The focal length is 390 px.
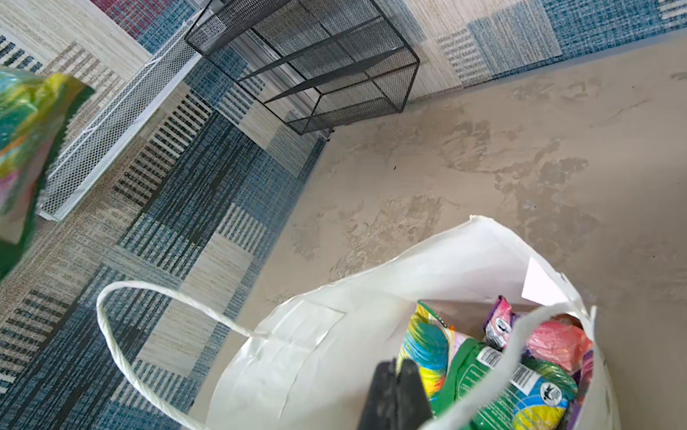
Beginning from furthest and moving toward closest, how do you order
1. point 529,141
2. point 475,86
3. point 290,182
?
point 290,182 → point 475,86 → point 529,141

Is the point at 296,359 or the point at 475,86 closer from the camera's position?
the point at 296,359

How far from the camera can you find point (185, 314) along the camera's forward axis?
87.8 cm

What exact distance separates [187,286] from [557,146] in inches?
29.70

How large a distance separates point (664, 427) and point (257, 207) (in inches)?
32.70

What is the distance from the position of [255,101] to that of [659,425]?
908mm

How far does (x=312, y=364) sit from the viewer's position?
32.3 centimetres

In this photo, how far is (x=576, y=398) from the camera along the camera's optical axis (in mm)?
211

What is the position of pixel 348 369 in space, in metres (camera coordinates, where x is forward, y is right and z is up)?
(0.338, 0.007, -0.116)

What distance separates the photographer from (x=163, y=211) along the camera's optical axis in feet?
2.768

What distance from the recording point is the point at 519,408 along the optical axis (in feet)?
0.739

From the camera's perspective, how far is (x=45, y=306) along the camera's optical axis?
29.14 inches

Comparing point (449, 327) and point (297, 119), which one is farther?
point (297, 119)

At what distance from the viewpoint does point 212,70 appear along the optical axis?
0.895 metres

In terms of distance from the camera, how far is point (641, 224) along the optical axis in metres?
0.374

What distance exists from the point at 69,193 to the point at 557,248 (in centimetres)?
74.0

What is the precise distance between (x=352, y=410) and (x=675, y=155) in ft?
1.364

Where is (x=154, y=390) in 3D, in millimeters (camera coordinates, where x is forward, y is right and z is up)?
(847, -354, -308)

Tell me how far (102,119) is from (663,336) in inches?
34.44

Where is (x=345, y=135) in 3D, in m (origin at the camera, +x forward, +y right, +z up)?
(0.949, 0.010, 0.186)

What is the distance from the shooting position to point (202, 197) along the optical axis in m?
0.890

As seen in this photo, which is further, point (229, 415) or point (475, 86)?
point (475, 86)

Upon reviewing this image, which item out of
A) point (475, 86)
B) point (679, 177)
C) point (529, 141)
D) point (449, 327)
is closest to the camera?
point (449, 327)
